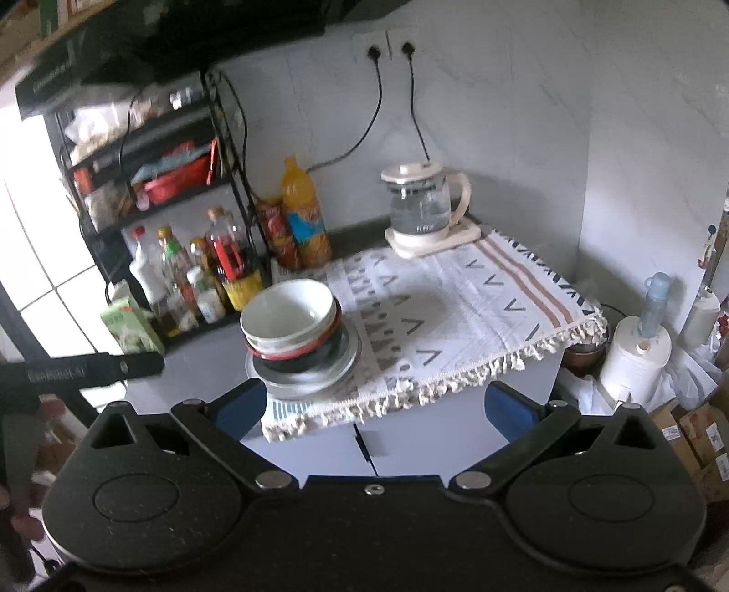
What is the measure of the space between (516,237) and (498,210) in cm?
14.9

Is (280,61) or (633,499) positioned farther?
(280,61)

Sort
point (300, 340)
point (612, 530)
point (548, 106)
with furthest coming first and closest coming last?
point (548, 106)
point (300, 340)
point (612, 530)

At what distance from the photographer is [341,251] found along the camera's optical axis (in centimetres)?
90.3

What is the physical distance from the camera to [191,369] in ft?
2.11

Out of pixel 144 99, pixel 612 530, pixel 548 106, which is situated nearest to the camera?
pixel 612 530

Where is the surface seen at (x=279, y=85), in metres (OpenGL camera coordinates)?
(-0.223, 0.506, -0.664)

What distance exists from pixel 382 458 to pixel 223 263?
0.55 metres

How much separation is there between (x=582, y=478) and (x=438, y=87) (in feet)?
3.09

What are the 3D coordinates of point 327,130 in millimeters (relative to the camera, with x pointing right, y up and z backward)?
(-115, 420, -759)

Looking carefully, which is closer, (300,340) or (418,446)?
(300,340)

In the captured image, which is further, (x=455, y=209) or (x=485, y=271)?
(x=455, y=209)

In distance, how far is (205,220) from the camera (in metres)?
0.78

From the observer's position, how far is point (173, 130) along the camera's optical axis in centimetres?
63.1

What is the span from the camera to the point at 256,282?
714mm

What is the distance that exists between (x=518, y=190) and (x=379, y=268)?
58.4 cm

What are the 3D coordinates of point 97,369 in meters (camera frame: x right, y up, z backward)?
(-0.158, -0.040, -0.144)

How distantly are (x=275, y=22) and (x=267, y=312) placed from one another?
0.56m

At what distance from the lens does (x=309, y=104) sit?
27.98 inches

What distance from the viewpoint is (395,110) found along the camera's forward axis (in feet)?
2.55

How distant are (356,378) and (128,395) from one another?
53.8cm

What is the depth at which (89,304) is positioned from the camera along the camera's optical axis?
0.80m

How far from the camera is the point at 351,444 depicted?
0.62 metres
